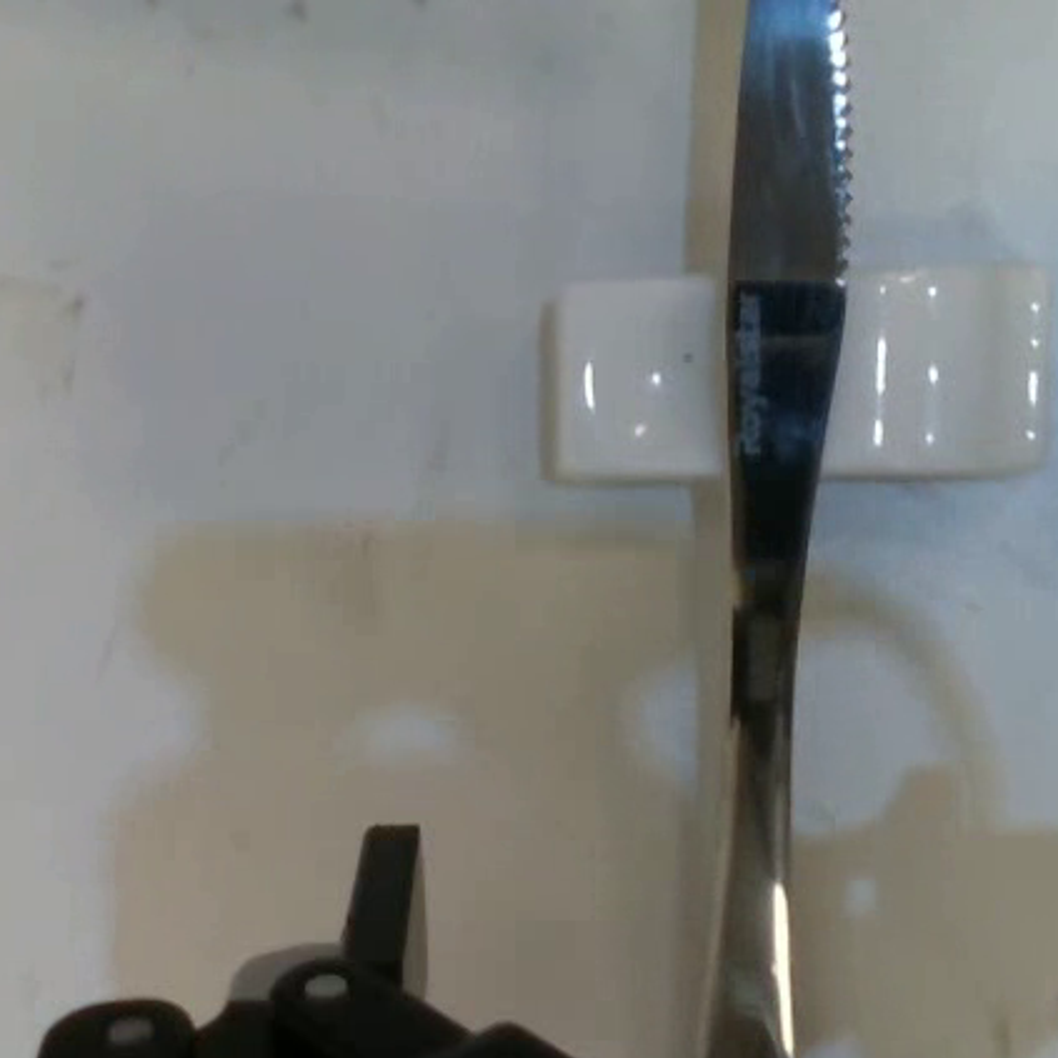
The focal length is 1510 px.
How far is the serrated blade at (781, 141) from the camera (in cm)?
23.3
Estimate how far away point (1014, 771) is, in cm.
24.8
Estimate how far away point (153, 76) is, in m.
0.263
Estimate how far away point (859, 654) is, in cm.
25.0
